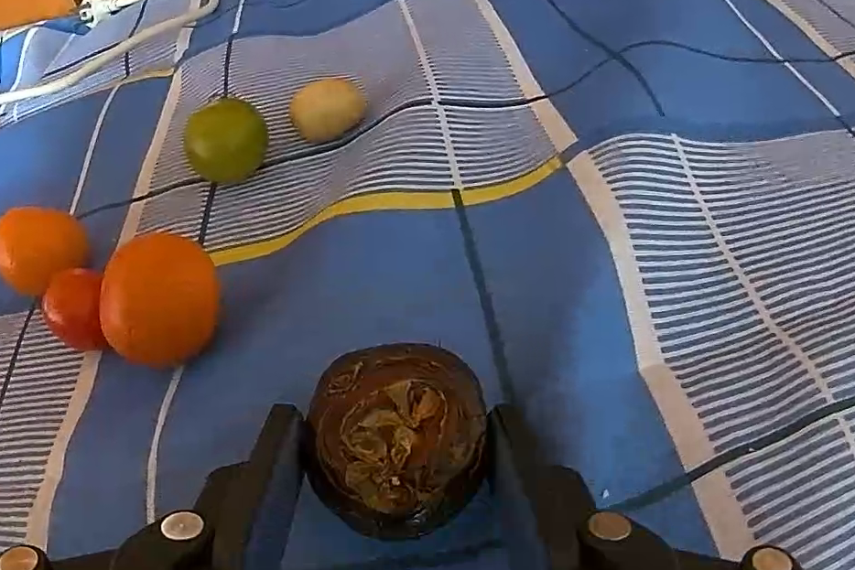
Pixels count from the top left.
> In a selfie-style mirrored version of this photo, is the red tomato at pixel (74, 307) on the left side?
no
> To guard the green fruit at pixel (223, 140) against a sideways collision with the red tomato at pixel (74, 307), on which side of the green fruit at pixel (223, 140) should a bumper go, left or right?
left
> Looking from the camera, where would a wedge on the green fruit at pixel (223, 140) stop it from drifting sideways into the dark brown round fruit at pixel (399, 440), right or left?
right
